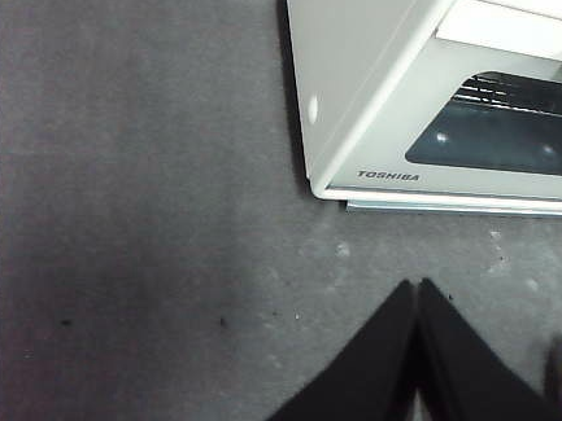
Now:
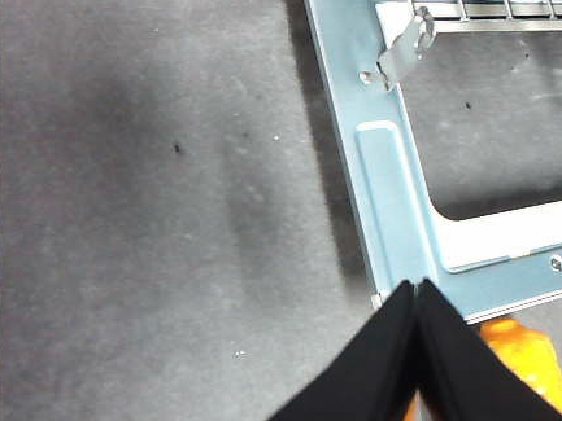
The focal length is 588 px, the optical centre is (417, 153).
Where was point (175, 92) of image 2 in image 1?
[227, 278]
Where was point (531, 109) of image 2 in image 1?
[504, 302]
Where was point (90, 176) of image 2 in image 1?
[157, 341]
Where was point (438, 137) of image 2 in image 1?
hidden
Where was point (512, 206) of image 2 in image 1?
hidden
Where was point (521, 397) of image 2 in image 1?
on the gripper
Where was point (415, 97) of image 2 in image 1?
hidden
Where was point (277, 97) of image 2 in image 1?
[300, 284]
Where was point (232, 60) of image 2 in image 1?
[271, 254]
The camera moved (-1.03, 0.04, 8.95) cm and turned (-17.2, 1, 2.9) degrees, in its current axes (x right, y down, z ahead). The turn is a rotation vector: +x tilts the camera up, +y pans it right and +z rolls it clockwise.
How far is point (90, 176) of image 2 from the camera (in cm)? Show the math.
Match in image 1: (157, 341)
Lens distortion: small
Corrected for the turn = (157, 341) rotated by (17.2, -1, -2.9) degrees = (163, 172)
Disparity in x = 163 − 90 = 73 px
Pixels from centre = 163 − 417 = -254 px
Depth = (focal length × move right − pixels from centre × move ahead) / disparity = (588 × (-1.03) − (-254) × 8.95) / 73 = (-605.64 − (-2273.3)) / 73 = 1667.66 / 73 = 22.8 cm
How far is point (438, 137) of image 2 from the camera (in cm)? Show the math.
Match in image 1: hidden, so can't triangulate
Estimated depth ≈ 30.6 cm
